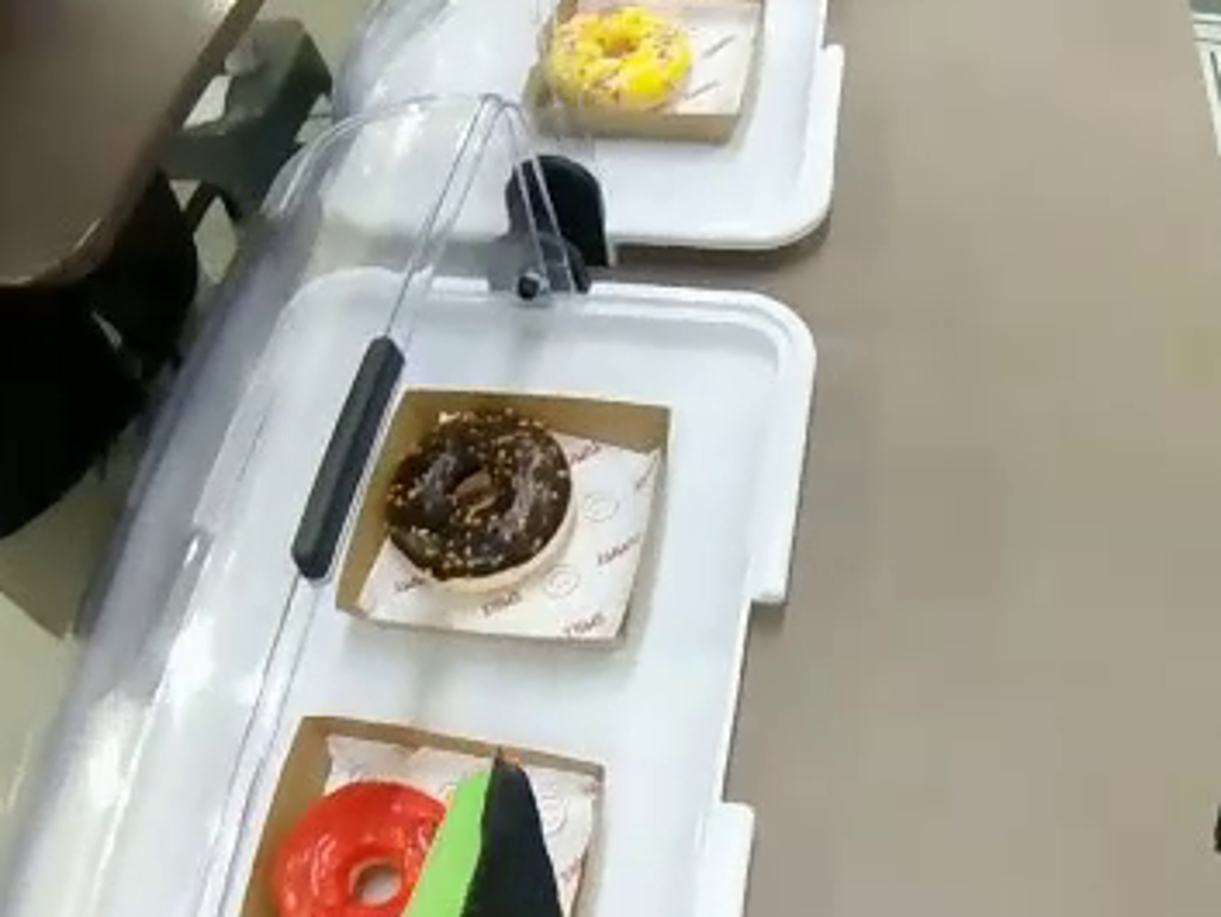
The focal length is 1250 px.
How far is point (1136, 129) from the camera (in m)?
0.787
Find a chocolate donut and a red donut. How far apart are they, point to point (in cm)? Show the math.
Chocolate donut: pixel (482, 489), depth ≈ 59.7 cm
Red donut: pixel (368, 825), depth ≈ 49.1 cm
Gap in the image plane ≈ 14.0 cm
Depth gap = 59.7 - 49.1 = 10.6 cm
Straight-line distance = √(gap in the image plane² + depth gap²) = √(14.0² + 10.6²) = 17.6 cm
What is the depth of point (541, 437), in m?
0.608
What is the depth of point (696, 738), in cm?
54.3
